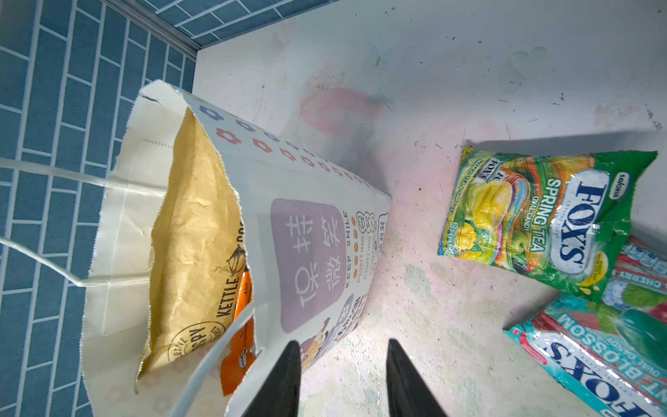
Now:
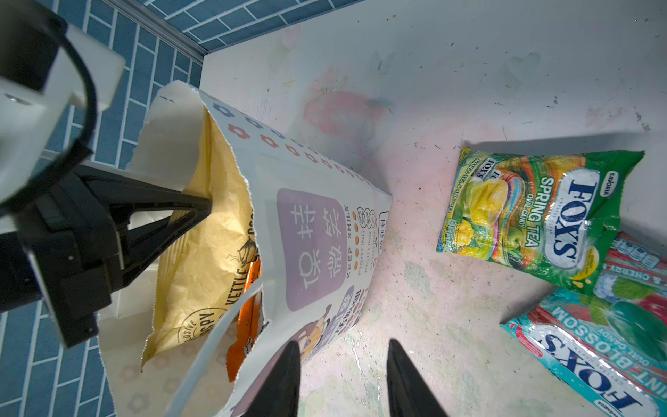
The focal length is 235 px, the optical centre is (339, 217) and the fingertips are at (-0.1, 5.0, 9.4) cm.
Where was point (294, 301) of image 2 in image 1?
[289, 322]
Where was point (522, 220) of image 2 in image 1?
[527, 224]
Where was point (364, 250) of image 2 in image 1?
[364, 256]
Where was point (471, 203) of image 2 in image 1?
[473, 206]
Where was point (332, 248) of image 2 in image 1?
[331, 259]
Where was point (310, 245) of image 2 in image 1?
[307, 259]
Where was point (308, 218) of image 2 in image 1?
[305, 229]
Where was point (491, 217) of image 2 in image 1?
[495, 220]
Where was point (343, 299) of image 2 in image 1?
[342, 309]
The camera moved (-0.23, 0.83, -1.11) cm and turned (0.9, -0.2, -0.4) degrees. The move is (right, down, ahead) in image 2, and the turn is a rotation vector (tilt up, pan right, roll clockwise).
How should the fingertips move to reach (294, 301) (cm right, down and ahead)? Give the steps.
In image 1: (289, 322)
Lens distortion: small
Without the rotation = (289, 322) rotated by (-0.9, 0.2, 0.4) degrees = (289, 326)
Shift in y = 326 - 301 = 25 px
Pixels from centre = 326 - 217 = 109 px
Depth = (focal length · move down - pixels from centre · move ahead) / shift = (235 · 0.83 - 109 · (-1.11)) / 25 = (195.05 - (-120.99)) / 25 = 316.04 / 25 = 12.6 cm
Right of the camera ≈ -2.4 cm
Down from the camera ≈ 4.2 cm
Offset = (right, down, depth) - fingertips = (-2.4, 4.2, 12.6) - (-0.1, 5.0, 9.4) = (-2.3, -0.8, 3.2) cm
Is that point where the fingertips would close? no
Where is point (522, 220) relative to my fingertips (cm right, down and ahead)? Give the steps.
In image 1: (527, 224)
Lens distortion: small
Without the rotation = (527, 224) rotated by (-0.9, 0.2, 0.4) degrees = (528, 229)
Shift in y = 229 - 220 = 9 px, too small to triangulate
Estimated depth ≈ 25.2 cm
Right of the camera = (x - centre x) · depth / focal length = (522 - 339) · 25.2 / 235 = 19.6 cm
Down from the camera = (y - centre y) · depth / focal length = (220 - 217) · 25.2 / 235 = 0.3 cm
Offset = (right, down, depth) - fingertips = (19.6, 0.3, 25.2) - (-0.1, 5.0, 9.4) = (19.7, -4.7, 15.8) cm
Is that point where the fingertips would close? no
